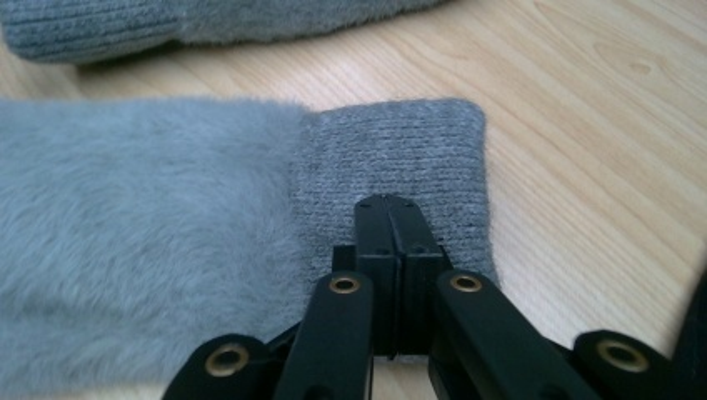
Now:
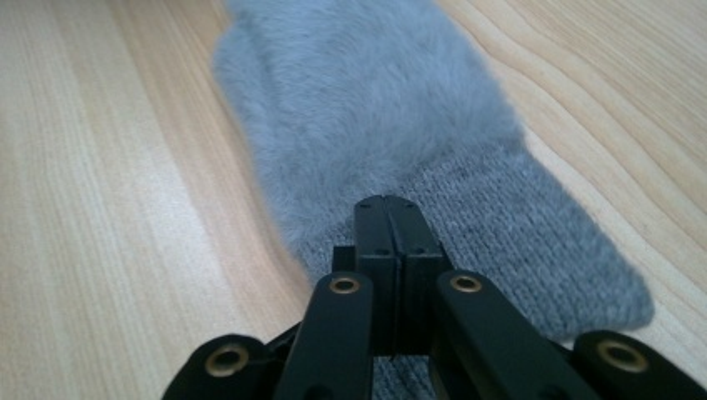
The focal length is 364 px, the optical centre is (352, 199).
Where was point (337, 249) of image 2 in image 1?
on the gripper
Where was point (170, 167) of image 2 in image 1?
out of view
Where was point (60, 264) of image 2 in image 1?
out of view
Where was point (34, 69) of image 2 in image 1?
out of view
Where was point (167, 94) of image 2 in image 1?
out of view
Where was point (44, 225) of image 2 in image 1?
out of view
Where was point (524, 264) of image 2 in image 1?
out of view
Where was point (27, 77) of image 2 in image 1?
out of view
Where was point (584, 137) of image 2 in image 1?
hidden
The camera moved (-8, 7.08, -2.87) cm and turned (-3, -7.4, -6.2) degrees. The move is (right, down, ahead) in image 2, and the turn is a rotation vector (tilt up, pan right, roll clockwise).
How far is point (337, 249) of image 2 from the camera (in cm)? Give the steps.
In image 1: it moves with the camera, so can't triangulate
Depth by eye ≈ 9.0 cm
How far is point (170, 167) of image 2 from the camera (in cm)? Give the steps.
In image 1: out of view, so can't triangulate
Depth by eye ≈ 14.9 cm
